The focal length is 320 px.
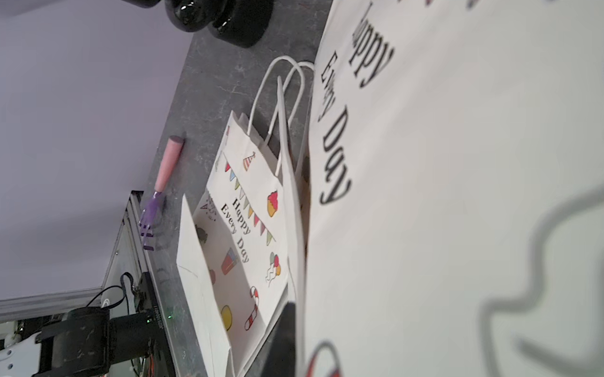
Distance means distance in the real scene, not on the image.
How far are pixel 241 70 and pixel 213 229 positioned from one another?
0.20 m

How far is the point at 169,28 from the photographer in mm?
569

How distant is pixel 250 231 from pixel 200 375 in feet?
0.70

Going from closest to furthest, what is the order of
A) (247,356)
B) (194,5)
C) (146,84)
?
(194,5)
(247,356)
(146,84)

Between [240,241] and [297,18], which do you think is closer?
[297,18]

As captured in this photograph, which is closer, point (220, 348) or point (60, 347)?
point (220, 348)

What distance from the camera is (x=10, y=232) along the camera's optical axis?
0.66m

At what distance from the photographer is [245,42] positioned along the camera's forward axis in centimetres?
40.1

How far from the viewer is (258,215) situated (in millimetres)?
355

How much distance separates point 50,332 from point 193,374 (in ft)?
0.68

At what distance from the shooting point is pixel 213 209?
442mm

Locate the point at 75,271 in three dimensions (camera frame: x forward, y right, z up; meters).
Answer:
(0.797, -0.545, -0.181)

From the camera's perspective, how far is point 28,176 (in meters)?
0.61

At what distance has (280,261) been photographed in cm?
31.8

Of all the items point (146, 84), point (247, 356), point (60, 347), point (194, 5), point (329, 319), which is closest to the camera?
point (329, 319)

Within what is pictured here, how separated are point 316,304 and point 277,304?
0.27 m

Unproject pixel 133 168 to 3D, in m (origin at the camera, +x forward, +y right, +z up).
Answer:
(0.701, -0.371, 0.045)

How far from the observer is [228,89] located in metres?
0.45

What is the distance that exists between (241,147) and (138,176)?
0.45 metres

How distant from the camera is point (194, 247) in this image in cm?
42.7

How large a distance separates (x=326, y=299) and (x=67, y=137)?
707 millimetres

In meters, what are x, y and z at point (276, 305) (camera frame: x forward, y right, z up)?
(0.331, -0.025, -0.104)

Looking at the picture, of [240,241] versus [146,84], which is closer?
[240,241]
